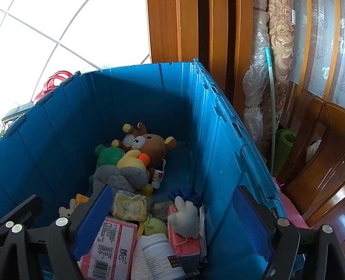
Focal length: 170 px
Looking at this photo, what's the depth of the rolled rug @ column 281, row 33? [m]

0.670 m.

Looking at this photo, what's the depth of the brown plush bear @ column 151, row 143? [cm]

51.6 cm.

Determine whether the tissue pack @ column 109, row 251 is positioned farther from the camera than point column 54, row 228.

Yep.

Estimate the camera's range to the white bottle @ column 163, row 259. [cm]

20.2 cm.

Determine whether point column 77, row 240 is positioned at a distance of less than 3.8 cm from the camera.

Nope.

